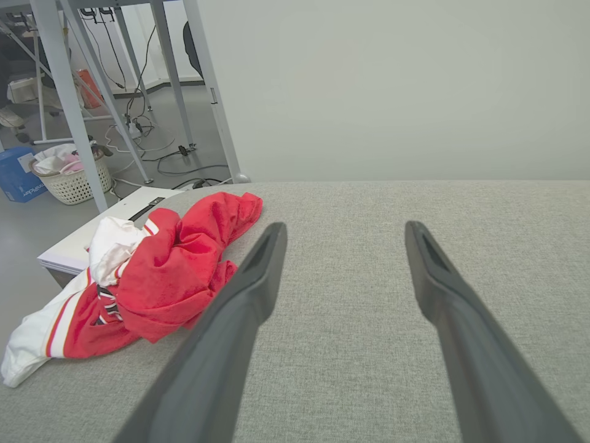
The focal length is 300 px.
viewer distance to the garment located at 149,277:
0.227 m
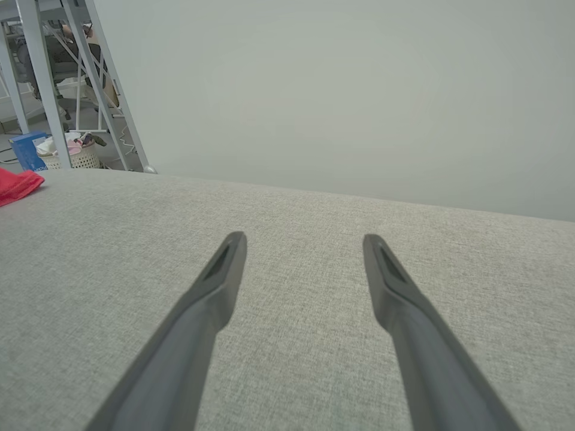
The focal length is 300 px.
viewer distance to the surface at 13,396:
0.151 m
